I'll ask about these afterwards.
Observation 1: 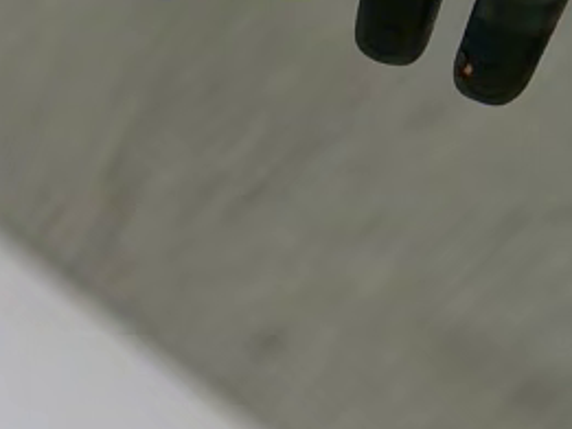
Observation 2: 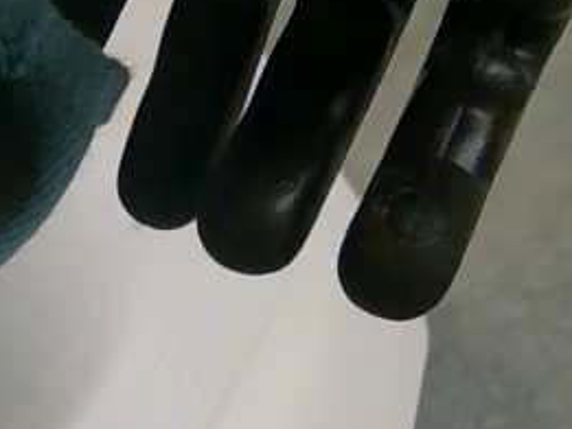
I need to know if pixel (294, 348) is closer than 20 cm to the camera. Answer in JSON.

{"result": false}

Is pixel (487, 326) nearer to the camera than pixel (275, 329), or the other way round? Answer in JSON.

{"result": "pixel (275, 329)"}

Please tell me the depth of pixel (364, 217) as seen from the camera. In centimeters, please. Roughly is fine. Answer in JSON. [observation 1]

{"result_cm": 70}

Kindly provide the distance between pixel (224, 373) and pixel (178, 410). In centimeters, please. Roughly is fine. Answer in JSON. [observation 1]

{"result_cm": 7}

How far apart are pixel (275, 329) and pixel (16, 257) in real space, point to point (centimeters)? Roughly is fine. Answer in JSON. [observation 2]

{"result_cm": 17}

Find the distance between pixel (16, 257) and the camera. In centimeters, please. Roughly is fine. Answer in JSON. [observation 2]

{"result_cm": 28}

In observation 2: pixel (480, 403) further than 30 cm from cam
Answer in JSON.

{"result": true}

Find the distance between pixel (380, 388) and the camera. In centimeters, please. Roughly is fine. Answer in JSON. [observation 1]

{"result_cm": 71}

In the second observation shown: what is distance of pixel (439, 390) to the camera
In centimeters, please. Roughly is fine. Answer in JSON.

{"result_cm": 70}

